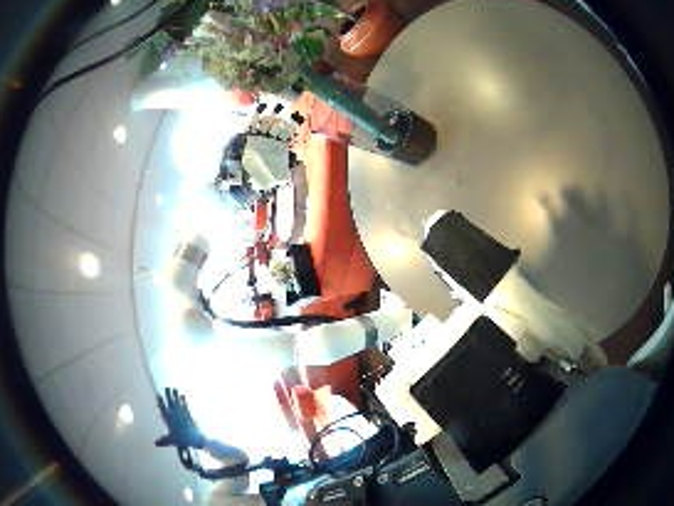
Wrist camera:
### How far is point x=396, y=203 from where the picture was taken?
46.4 centimetres.

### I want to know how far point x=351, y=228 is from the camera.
117.7 centimetres.

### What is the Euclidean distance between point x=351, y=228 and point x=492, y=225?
93.5 centimetres.

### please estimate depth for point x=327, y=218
108.6 centimetres.

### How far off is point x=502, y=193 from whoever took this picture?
24.3 centimetres.

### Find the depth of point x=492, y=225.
26.7 centimetres.

